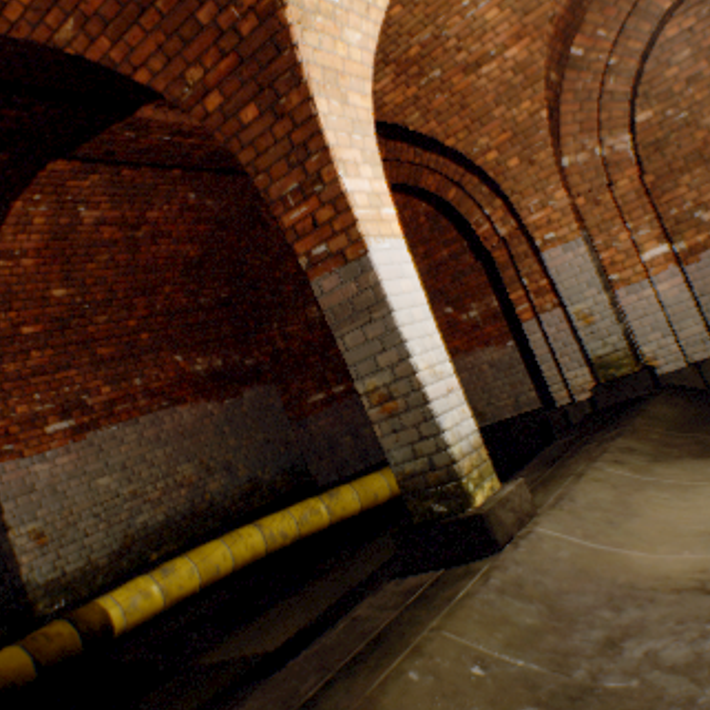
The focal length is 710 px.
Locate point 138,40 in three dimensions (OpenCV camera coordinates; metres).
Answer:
(-1.30, -1.85, 4.14)

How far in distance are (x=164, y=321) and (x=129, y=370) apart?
91 cm

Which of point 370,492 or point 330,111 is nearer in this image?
point 330,111

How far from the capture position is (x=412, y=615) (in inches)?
132

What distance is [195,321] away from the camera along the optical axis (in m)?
9.70

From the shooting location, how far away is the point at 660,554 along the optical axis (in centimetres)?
375

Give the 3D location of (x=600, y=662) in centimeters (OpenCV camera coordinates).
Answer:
(95, 121, 282)

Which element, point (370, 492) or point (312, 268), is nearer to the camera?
point (312, 268)

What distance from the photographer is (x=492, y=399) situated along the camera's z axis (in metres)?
9.72

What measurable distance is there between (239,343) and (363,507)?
3200mm

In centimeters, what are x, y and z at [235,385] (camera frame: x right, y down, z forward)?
(-175, 46, 1008)

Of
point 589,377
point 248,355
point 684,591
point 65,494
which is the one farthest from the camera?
point 248,355

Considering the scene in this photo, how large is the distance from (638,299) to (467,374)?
2.64 metres

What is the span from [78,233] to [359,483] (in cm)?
445

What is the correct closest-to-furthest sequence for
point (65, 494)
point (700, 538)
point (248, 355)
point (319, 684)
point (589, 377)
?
point (319, 684) < point (700, 538) < point (65, 494) < point (589, 377) < point (248, 355)

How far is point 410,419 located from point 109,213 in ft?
17.3

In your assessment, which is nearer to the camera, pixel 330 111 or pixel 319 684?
pixel 319 684

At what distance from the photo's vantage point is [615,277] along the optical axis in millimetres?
7962

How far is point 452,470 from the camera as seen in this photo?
159 inches

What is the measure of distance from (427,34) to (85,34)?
397cm

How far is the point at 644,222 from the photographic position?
25.8 ft

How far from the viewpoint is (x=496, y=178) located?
319 inches
